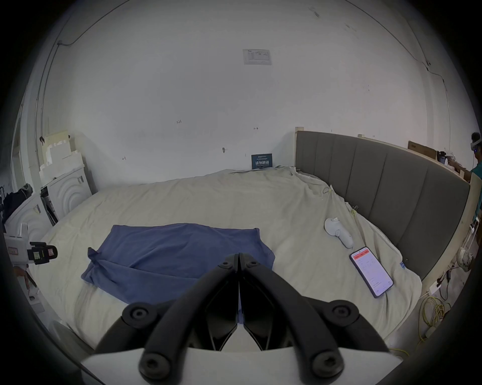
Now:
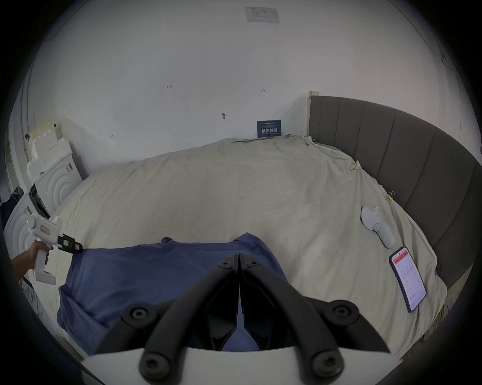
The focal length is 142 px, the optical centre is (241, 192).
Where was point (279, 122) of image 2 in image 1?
[270, 155]
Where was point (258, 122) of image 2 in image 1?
[253, 156]
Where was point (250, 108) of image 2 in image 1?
[245, 143]
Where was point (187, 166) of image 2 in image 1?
[193, 191]
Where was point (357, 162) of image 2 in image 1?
[330, 186]
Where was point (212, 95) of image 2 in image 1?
[214, 131]
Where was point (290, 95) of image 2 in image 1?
[279, 131]
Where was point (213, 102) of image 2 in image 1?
[214, 137]
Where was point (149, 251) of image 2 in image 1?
[167, 247]
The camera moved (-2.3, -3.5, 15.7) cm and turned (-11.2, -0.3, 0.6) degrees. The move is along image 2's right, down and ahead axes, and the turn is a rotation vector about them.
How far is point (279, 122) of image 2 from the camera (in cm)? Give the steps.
Match in image 1: (270, 155)
Lens distortion: too large to triangulate
Estimated depth ≈ 91.4 cm
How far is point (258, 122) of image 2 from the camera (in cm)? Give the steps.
Match in image 1: (253, 156)
Lens distortion: too large to triangulate
Estimated depth ≈ 91.3 cm
